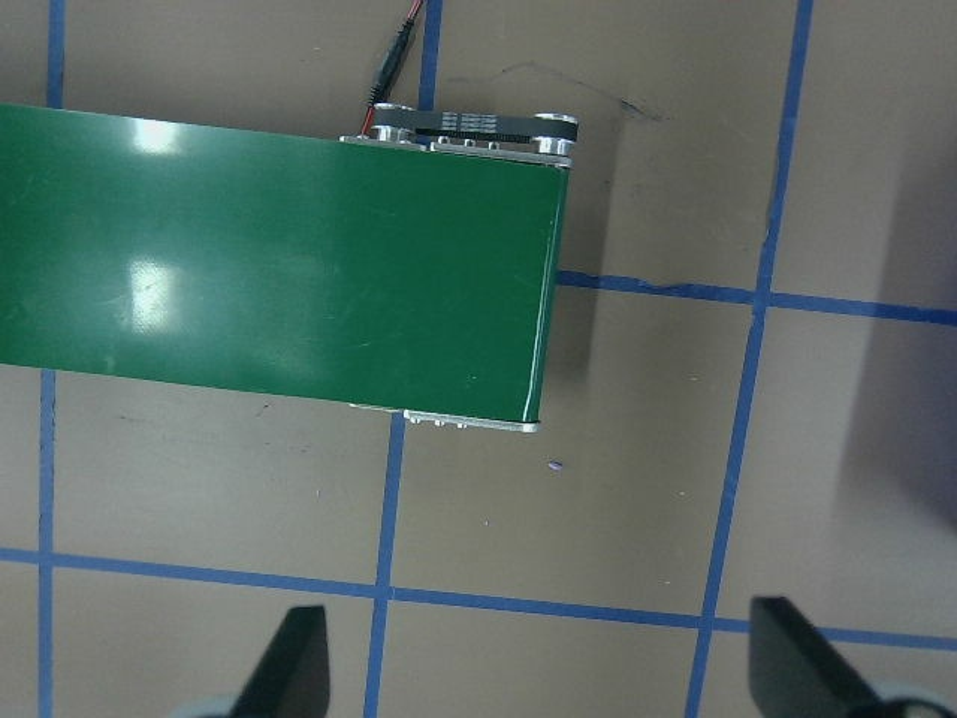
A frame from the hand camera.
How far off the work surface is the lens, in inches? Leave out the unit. 18.5
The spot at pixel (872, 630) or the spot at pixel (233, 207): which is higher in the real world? spot at pixel (233, 207)
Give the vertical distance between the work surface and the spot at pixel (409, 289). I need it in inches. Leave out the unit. 2.7
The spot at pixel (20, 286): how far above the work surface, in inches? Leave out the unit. 2.6
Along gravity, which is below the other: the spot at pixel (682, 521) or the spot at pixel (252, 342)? spot at pixel (682, 521)
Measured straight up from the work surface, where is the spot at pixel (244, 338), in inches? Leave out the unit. 2.7
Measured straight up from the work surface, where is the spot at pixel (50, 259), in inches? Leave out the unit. 2.6
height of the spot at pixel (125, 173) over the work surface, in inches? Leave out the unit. 2.6
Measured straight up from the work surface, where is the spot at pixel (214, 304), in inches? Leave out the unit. 2.6
